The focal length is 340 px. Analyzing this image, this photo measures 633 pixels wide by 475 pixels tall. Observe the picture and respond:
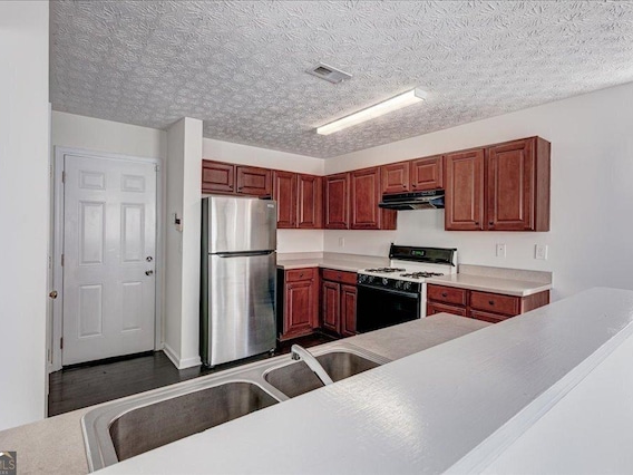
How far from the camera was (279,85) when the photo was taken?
2480 mm

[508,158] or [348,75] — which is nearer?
[348,75]

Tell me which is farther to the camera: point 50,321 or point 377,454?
point 50,321

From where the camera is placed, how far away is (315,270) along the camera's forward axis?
429cm

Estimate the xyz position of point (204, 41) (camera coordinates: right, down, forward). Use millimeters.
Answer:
(-642, -1117, 1896)

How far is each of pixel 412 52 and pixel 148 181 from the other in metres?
2.91

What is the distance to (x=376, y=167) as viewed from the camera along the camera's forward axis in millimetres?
4071

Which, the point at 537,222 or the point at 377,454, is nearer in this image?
the point at 377,454

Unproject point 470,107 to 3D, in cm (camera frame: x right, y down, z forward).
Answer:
(135, -114, 302)

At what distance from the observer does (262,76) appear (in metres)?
2.33

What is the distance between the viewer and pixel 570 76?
7.95 feet

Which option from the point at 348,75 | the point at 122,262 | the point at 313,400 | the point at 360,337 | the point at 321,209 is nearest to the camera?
the point at 313,400

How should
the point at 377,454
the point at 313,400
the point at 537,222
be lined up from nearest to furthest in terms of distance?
1. the point at 377,454
2. the point at 313,400
3. the point at 537,222

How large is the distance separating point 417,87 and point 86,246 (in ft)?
11.0

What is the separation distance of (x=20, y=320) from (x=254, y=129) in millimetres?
2831

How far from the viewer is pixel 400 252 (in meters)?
4.07

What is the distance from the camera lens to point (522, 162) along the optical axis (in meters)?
2.85

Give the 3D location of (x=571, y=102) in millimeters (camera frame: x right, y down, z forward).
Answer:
(2070, -1105, 2843)

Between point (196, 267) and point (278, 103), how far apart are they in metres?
1.75

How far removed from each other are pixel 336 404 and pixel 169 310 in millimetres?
3473

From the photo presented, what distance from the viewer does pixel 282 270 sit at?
13.2 ft

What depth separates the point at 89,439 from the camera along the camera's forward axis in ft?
2.48

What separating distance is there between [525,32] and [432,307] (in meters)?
2.16
